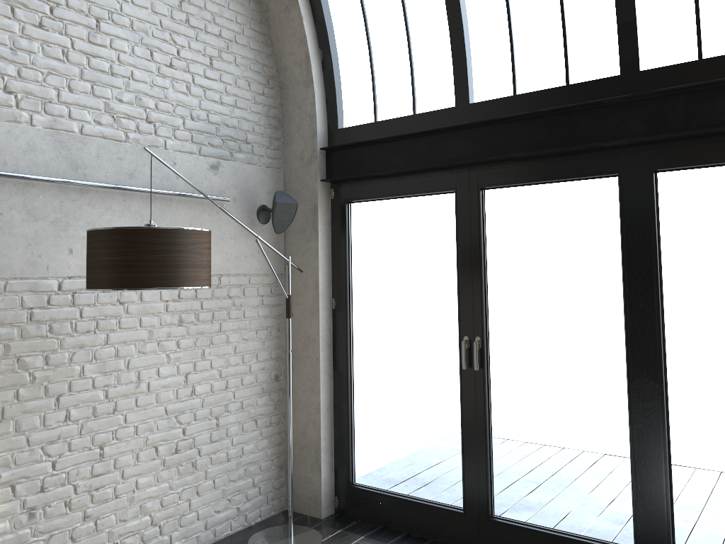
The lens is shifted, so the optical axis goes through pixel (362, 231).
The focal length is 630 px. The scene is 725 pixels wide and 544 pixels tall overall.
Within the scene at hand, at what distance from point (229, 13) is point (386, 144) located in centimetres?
144

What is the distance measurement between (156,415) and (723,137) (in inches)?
137

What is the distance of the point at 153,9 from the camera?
390 cm

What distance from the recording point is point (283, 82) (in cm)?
474

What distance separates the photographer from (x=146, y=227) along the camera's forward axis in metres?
2.69

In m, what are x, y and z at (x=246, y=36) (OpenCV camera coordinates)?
(-0.84, -1.41, 4.52)

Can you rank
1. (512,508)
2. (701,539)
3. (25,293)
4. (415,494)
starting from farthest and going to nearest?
(415,494) → (512,508) → (701,539) → (25,293)

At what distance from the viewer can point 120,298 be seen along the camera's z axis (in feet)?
11.8

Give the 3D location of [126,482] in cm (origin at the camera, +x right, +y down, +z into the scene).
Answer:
(-135, 143, 357)

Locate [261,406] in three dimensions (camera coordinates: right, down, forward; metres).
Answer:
(-0.72, 1.24, 4.45)

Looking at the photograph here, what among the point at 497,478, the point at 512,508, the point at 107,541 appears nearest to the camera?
the point at 107,541

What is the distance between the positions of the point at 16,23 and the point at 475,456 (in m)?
3.55

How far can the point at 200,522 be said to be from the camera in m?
3.98

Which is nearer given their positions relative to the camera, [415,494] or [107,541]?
[107,541]

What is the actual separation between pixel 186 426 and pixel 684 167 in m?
3.26

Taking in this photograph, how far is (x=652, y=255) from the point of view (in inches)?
131

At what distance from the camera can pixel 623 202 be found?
134 inches

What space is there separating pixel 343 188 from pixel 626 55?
2058 millimetres

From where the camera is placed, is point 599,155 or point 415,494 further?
point 415,494

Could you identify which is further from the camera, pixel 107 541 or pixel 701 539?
pixel 701 539

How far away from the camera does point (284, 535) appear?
4092mm

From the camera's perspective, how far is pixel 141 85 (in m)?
3.79

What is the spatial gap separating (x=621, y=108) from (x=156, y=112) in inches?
107
